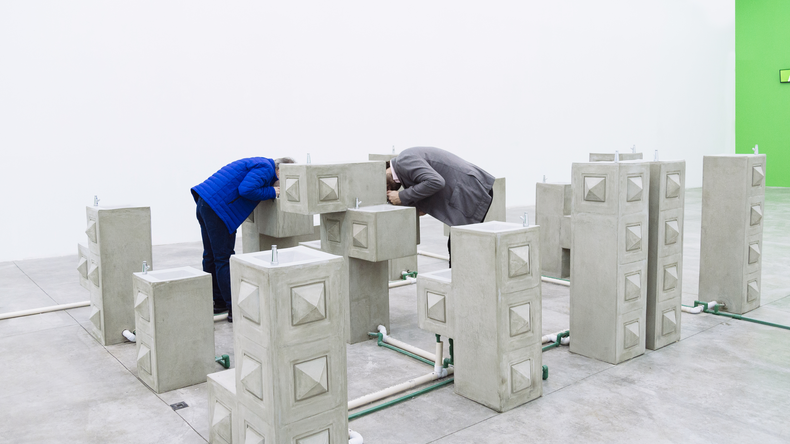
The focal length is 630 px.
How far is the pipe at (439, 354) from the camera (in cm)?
359.0
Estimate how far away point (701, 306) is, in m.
5.016
